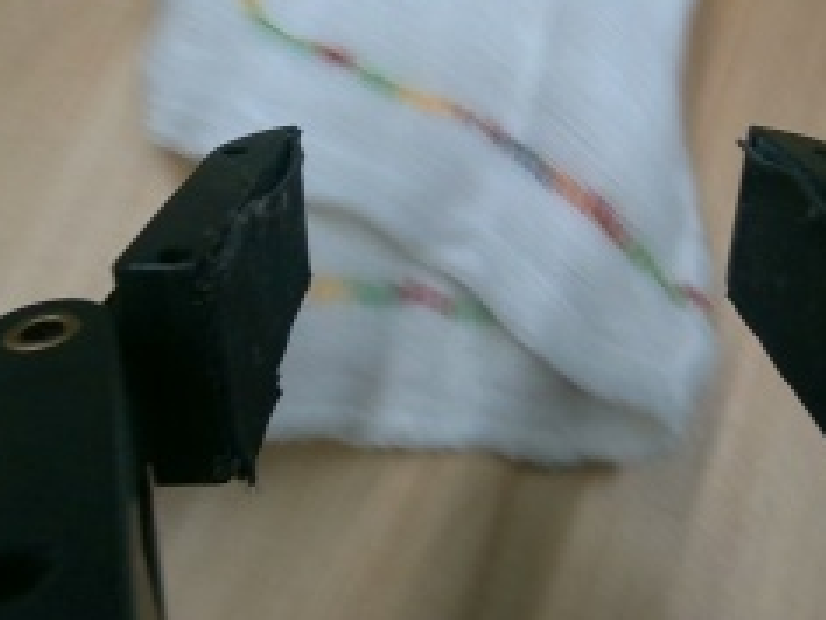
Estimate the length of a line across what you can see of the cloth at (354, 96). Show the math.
Physical size: about 12.2 cm
Edges: (147, 77), (680, 126)
Size in pixels = sqrt((680 - 147)^2 + (126 - 77)^2) = 535 px
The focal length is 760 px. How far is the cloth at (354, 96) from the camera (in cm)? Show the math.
Depth = focal length * physical size / size in pixels = 760 * 12.2 / 535 = 17.3 cm
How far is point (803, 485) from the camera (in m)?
0.143
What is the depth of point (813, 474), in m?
0.144
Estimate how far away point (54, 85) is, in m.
0.176
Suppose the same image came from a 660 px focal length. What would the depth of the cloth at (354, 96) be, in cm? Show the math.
Depth = focal length * physical size / size in pixels = 660 * 12.2 / 535 = 15.1 cm
